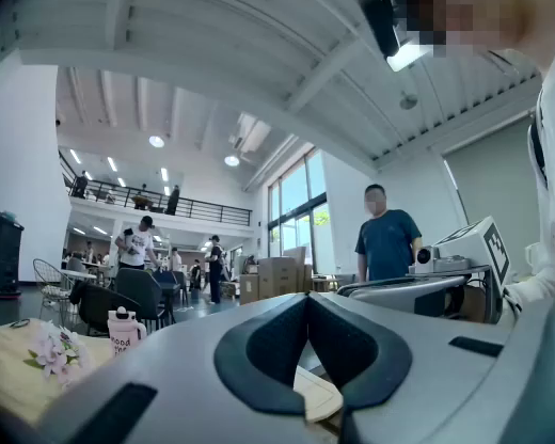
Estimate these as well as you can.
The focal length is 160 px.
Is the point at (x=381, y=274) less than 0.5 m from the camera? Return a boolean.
false
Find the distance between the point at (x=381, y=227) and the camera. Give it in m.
1.220 m.
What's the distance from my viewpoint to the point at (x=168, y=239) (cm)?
560.7 cm.
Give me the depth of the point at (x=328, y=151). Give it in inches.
It's roughly 81.5 in from the lens.
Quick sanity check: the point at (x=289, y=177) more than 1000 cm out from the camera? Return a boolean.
false
